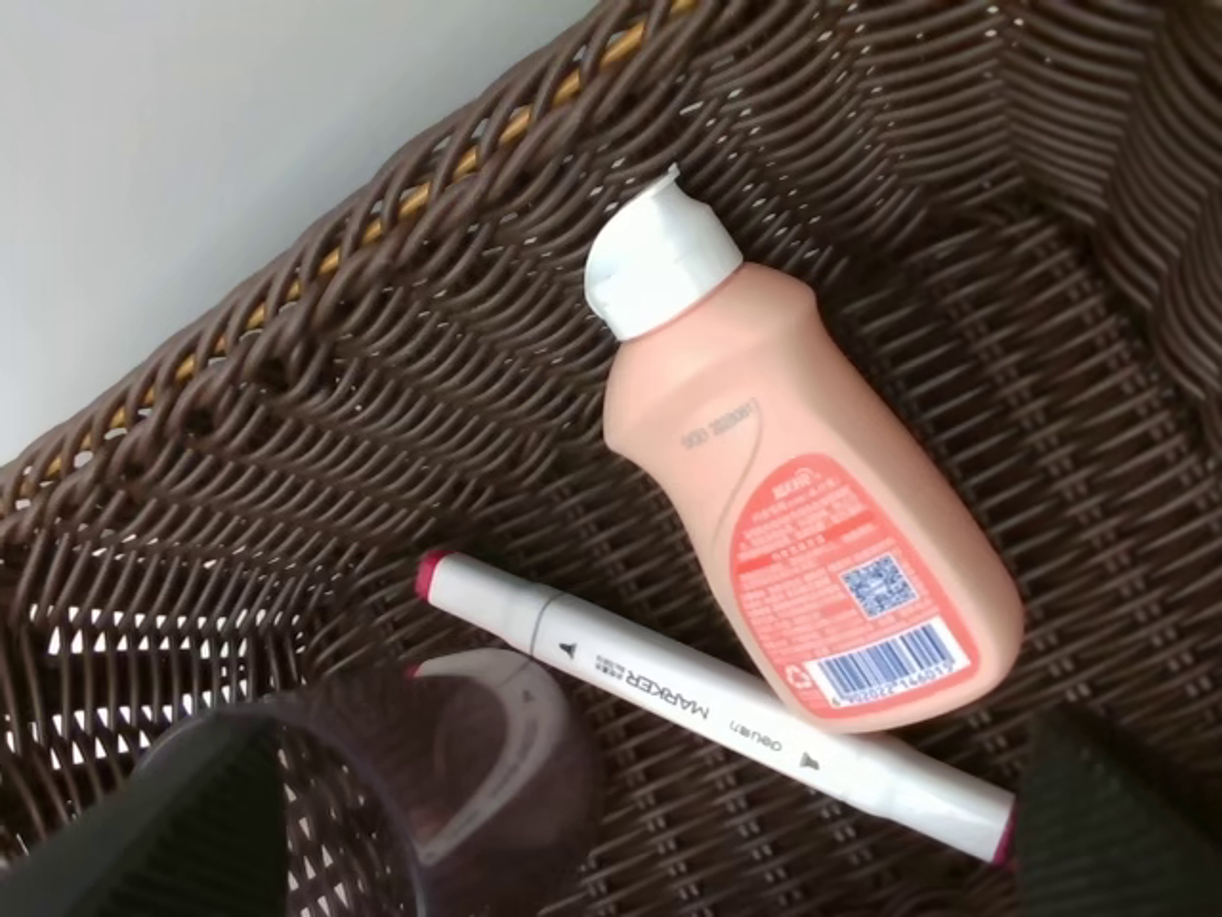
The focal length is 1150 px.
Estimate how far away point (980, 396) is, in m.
0.256
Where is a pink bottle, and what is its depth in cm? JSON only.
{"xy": [804, 516], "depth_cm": 22.1}
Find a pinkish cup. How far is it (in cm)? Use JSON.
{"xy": [461, 767], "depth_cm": 23.3}
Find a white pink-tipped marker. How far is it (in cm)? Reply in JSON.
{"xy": [707, 707], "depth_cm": 26.6}
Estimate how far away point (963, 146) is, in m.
0.239
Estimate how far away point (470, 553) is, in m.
0.309
